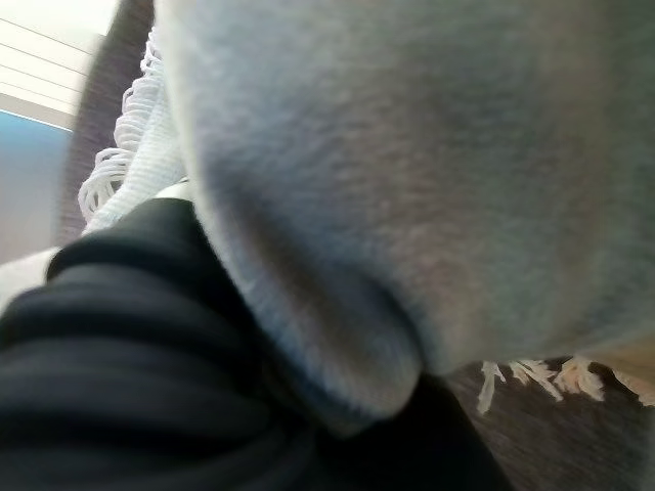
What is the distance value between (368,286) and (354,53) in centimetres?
4.1

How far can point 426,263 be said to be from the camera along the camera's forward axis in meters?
0.060

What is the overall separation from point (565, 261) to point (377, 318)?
0.125ft

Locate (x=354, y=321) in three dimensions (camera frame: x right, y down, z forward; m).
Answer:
(0.010, 0.018, 0.061)

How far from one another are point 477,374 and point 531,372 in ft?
0.141

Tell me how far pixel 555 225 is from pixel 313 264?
0.046 meters

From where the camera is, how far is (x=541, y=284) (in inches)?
2.53

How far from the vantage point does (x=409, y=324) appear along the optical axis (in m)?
0.063

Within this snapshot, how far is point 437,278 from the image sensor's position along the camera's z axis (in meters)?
0.061

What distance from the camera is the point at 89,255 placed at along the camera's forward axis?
0.051m

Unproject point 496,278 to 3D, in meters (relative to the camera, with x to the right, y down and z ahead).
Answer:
(0.038, 0.010, 0.063)

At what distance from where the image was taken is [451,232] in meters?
0.060

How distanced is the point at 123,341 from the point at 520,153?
70 millimetres

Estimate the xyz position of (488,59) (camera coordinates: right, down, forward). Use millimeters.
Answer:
(29, -26, 51)

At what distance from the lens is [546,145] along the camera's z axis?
57 mm

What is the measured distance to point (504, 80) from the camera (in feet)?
0.172

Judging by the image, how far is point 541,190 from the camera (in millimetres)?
59

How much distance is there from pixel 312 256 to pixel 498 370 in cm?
29.0
